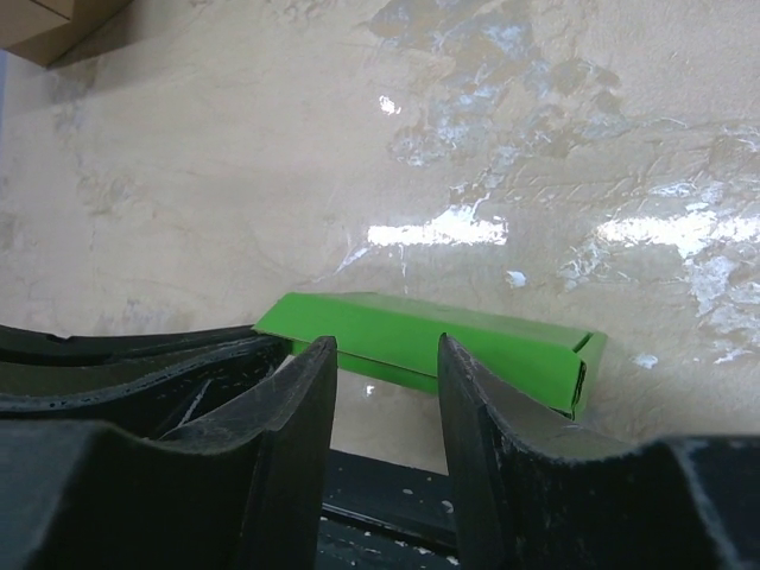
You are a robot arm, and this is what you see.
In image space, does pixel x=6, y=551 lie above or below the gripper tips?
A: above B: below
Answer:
B
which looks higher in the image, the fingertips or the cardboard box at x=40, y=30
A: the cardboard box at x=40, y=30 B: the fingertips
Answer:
A
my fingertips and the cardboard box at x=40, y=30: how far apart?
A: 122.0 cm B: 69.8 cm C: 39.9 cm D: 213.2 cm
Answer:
C
